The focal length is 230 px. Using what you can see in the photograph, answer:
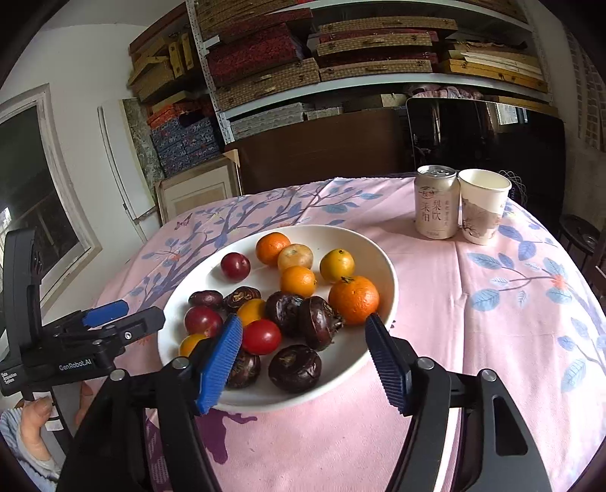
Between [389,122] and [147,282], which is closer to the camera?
[147,282]

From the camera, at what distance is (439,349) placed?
164mm

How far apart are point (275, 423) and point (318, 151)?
1.09m

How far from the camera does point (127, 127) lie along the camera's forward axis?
3.269 ft

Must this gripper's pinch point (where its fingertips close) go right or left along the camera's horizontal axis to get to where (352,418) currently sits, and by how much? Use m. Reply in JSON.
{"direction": "right", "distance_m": 0.034}

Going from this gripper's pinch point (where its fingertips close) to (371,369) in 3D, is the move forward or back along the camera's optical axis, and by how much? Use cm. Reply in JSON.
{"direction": "forward", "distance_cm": 4.2}

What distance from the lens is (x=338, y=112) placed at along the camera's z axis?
3.190 ft

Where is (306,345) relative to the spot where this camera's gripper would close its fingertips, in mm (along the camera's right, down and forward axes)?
(1, 33, 48)

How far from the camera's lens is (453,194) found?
0.24 meters

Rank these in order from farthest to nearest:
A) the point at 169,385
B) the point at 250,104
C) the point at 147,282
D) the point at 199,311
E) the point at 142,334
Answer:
the point at 250,104, the point at 147,282, the point at 199,311, the point at 142,334, the point at 169,385

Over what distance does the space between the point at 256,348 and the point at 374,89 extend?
1.26 m

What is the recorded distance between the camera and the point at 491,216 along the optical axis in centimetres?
21.3

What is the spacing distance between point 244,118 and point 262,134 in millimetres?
162

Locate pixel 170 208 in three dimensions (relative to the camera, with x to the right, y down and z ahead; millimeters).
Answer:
(-864, -320, 1298)

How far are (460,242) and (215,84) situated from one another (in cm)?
126.1

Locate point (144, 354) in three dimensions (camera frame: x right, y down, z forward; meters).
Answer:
(-0.207, 0.125, 0.230)

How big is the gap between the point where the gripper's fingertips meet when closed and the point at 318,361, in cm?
4.9

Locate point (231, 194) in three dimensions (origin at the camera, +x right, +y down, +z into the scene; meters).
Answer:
(-0.391, -0.339, 1.174)

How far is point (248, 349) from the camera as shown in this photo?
0.566 feet

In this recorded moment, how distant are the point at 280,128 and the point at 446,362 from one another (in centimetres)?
114.9

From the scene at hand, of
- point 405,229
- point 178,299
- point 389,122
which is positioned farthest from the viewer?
point 389,122

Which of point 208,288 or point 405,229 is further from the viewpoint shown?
point 405,229

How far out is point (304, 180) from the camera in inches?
44.03

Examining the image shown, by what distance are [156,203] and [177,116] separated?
612mm

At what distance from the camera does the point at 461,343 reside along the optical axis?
15.8cm

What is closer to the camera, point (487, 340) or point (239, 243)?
point (487, 340)

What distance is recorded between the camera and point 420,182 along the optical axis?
0.850 feet
